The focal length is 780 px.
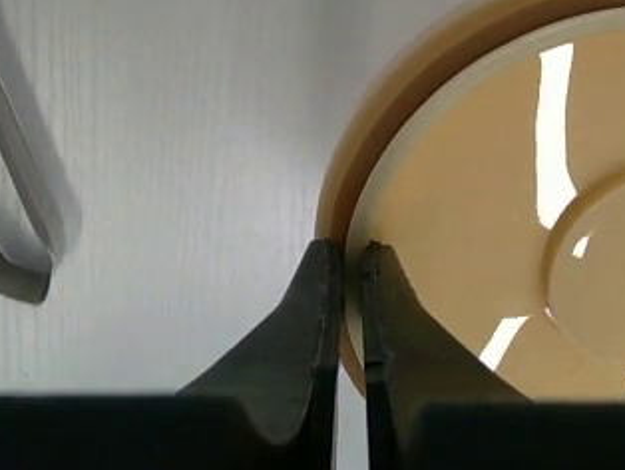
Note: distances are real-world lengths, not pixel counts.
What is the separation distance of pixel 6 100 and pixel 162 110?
49 millimetres

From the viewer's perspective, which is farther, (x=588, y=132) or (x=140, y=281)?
(x=140, y=281)

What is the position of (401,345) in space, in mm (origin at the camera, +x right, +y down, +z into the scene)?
(11, 13, 95)

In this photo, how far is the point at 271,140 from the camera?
10.67 inches

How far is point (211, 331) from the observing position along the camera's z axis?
29.3 centimetres

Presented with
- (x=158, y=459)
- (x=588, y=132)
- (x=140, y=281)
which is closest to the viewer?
(x=158, y=459)

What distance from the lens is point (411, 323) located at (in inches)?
4.06

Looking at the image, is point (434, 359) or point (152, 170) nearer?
point (434, 359)

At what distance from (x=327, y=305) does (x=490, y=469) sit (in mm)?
77

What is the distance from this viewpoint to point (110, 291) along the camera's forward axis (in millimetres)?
283

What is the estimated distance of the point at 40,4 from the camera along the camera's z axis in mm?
247

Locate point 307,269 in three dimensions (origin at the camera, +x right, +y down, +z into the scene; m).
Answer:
(-0.001, 0.005, 0.128)

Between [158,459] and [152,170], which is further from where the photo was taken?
[152,170]

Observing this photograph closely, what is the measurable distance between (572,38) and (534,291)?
0.05 metres

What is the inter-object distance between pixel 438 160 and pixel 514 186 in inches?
0.64

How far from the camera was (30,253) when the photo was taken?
275 mm

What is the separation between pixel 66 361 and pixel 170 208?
69 mm

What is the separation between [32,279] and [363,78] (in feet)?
0.44

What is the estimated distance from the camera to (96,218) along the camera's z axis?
0.897ft

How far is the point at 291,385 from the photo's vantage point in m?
0.08

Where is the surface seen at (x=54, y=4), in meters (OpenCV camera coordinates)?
(-0.082, -0.074, 0.248)

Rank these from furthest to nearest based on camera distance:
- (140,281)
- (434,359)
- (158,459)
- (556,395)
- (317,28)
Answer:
(140,281)
(317,28)
(556,395)
(434,359)
(158,459)

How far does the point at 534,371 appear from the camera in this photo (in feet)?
0.54
